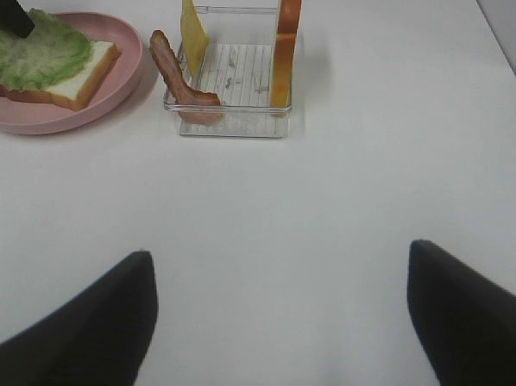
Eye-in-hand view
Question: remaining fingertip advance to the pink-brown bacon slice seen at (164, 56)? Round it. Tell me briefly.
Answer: About 35 cm, forward only.

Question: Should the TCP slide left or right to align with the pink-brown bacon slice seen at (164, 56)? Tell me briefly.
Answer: I'd say left.

